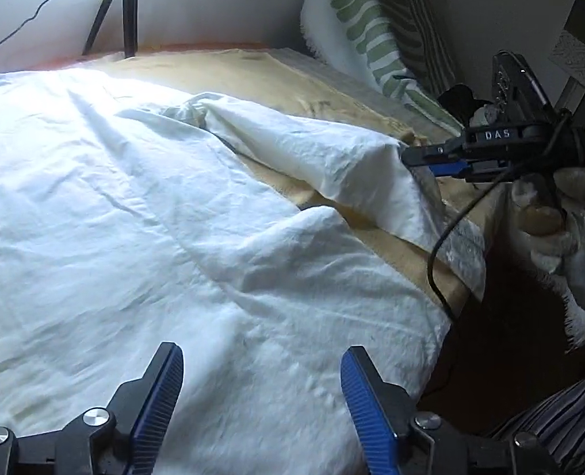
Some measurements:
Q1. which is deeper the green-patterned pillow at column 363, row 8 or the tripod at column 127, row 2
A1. green-patterned pillow

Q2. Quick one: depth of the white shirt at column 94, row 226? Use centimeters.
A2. 20.7

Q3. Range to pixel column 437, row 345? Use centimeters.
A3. 22.8

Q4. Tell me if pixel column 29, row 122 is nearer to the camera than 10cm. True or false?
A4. False

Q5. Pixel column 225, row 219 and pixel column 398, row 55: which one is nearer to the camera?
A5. pixel column 225, row 219

